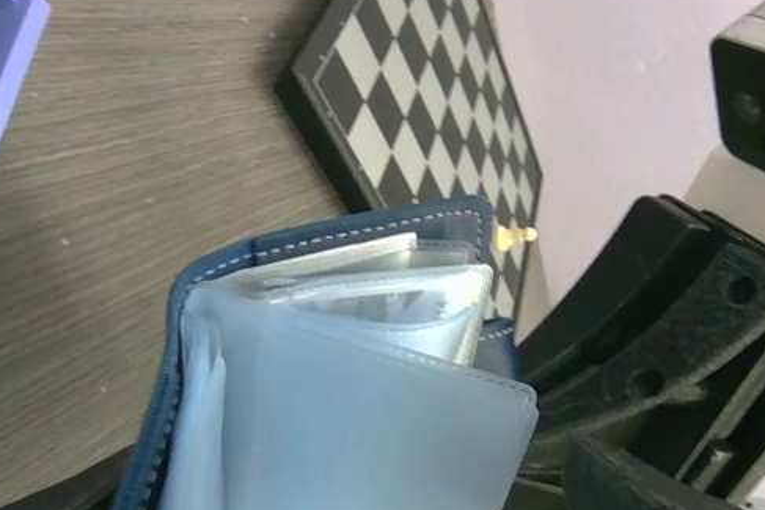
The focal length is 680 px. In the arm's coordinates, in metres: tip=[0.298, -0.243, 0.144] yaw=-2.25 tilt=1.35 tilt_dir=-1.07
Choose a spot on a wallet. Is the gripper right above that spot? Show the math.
Wallet: at (341, 421)
Spot straight below the gripper: (21, 465)
Offset right in the image ≈ -0.034 m (measured parallel to the ground, though from here the point appears right of the landing spot)
Offset up in the image ≈ -0.002 m
Image right, in the arm's axes = (cos(yaw), sin(yaw)) = (cos(-2.25), sin(-2.25)) = (-0.628, -0.778)
Image up, in the arm's axes = (-sin(yaw), cos(yaw)) = (0.778, -0.628)
Move = offset right × image right + offset up × image up = -0.034 × (-0.628, -0.778) + (-0.002) × (0.778, -0.628) = (0.020, 0.028) m
Target = tip + move = (0.298, -0.243) + (0.020, 0.028) = (0.318, -0.215) m
Length of the move = √(0.020² + 0.028²) = 0.034 m
Lined up (within 0.02 m)? 0.034 ≥ 0.02, so no
